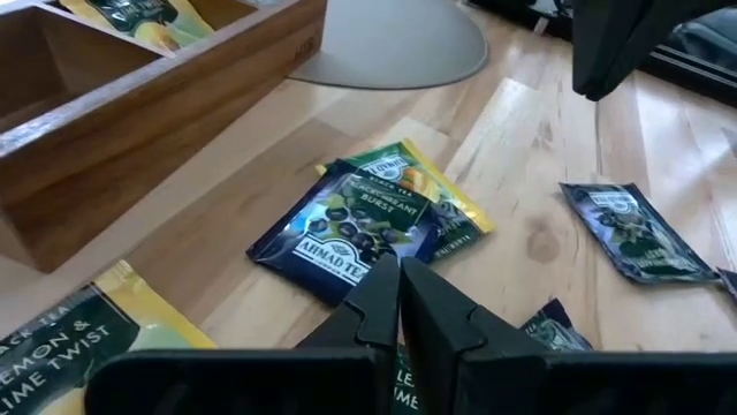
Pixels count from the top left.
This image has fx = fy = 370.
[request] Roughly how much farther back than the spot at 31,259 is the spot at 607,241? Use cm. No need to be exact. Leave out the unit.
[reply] 8
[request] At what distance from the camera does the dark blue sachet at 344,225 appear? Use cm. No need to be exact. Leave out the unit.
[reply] 17
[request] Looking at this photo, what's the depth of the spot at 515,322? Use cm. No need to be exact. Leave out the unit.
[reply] 16
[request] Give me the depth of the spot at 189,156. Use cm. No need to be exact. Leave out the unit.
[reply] 19
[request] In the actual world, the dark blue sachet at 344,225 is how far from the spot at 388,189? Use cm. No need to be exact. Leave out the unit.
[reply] 4
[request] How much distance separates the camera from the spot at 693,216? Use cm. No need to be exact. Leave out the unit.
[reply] 26
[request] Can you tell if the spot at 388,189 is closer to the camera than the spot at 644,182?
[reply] yep
